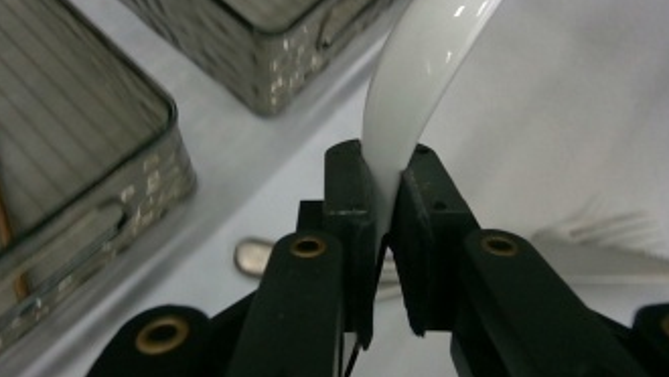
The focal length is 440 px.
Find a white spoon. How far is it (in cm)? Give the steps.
Position in the image: (449, 11)
Opposite edges: (384, 46), (449, 80)
Span in the image = √((449 − 384)² + (80 − 46)²) = 73 px
Actual span ≈ 1.4 cm
Distance = focal length × actual span / span in the image = 440 × 1.4 / 73 = 8.4 cm
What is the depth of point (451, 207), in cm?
7.7
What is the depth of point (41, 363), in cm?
17.9
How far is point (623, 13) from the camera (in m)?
0.310
